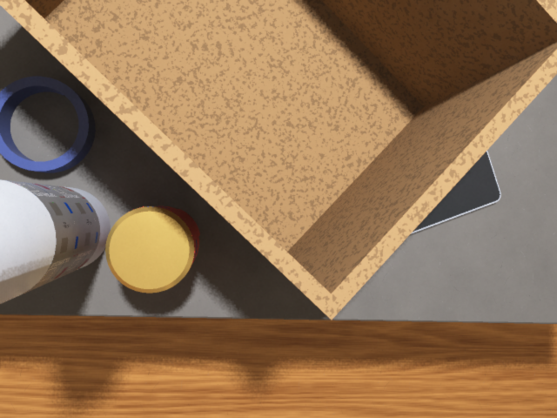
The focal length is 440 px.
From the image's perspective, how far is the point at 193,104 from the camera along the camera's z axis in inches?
18.89

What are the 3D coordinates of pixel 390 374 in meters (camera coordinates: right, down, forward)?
(0.299, 0.443, 1.174)

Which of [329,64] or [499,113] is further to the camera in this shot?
[329,64]

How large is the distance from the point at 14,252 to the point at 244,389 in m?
0.98

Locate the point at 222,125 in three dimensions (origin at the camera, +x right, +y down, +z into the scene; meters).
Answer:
(-0.062, -0.092, 0.484)

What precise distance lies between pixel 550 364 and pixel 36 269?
4.505ft

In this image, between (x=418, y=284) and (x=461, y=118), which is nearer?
(x=461, y=118)

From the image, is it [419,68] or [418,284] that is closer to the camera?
[419,68]

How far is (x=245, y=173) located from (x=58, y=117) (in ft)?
0.68

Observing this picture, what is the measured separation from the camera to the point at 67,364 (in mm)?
1072

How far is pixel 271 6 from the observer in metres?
0.49

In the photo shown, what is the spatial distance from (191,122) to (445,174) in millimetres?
290

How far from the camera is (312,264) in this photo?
1.206 feet

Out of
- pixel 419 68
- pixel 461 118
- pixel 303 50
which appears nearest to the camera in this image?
pixel 461 118

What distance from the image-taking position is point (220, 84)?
483mm

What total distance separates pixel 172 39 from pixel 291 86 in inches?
5.43

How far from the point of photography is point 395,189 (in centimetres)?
34.4

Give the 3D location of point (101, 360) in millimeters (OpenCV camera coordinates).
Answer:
(-436, 374, 1082)

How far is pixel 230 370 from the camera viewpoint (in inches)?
44.13

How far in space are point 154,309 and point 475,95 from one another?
1.249ft

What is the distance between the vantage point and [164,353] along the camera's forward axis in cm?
110.0

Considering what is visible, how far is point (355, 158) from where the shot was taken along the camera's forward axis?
1.650 ft

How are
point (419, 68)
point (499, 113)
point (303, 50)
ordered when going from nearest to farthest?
1. point (499, 113)
2. point (419, 68)
3. point (303, 50)
